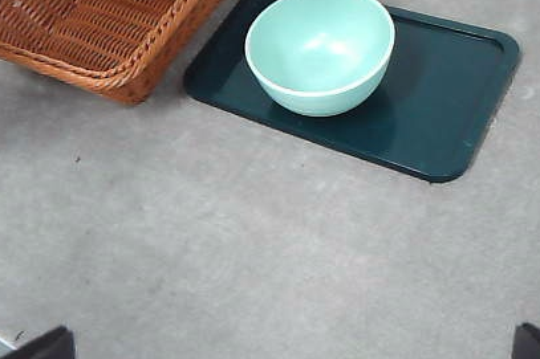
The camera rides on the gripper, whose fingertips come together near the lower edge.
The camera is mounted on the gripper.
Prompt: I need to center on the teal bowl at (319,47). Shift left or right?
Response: Going by the photo, right.

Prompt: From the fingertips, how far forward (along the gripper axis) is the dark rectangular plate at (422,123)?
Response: Approximately 373 millimetres.

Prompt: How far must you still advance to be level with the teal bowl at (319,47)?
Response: It's 436 millimetres.

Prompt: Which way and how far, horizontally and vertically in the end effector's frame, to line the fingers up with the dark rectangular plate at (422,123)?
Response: The gripper should go 105 millimetres right and 46 millimetres down.

